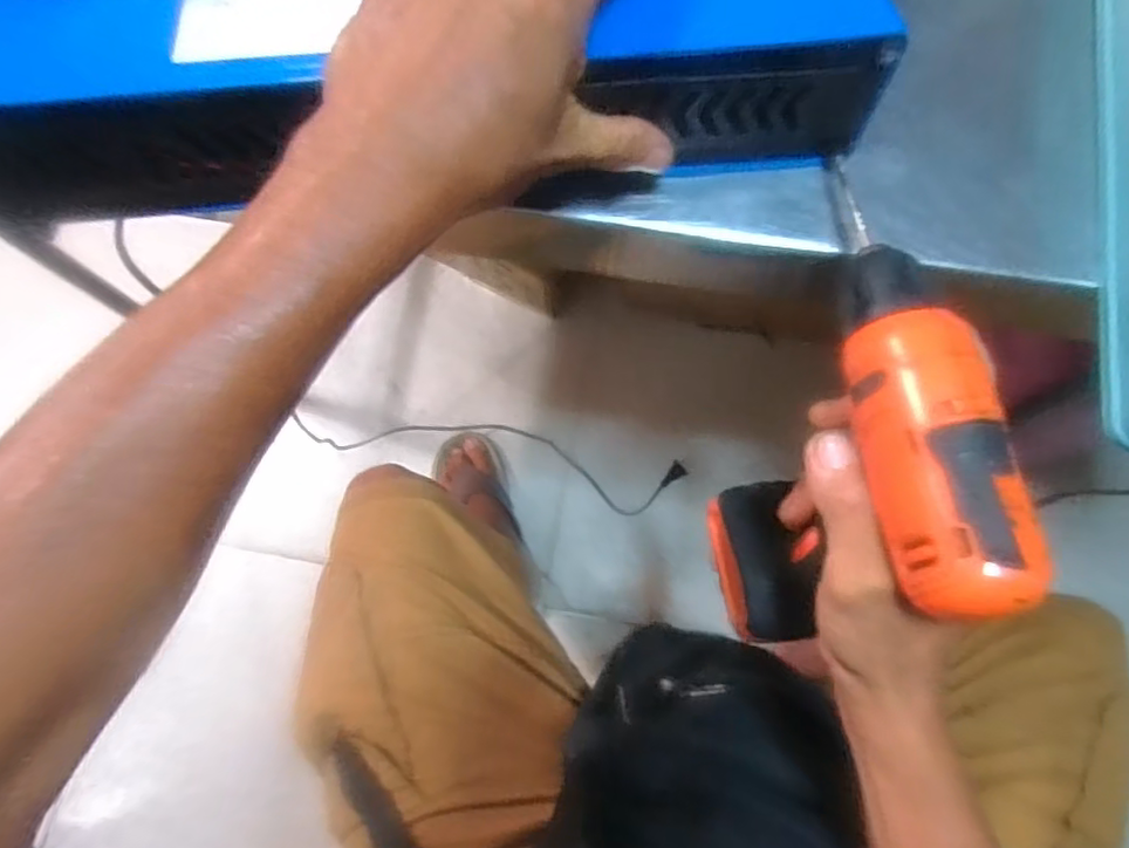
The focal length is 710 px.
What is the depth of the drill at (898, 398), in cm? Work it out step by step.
Edge pixels: (840, 157), (762, 643)
Actual span ~ 22.8 cm
Apparent span = sqrt((840 - 762)**2 + (643 - 157)**2) = 492 px
Distance from the camera = focal length * actual span / apparent span = 710 * 22.8 / 492 = 32.9 cm
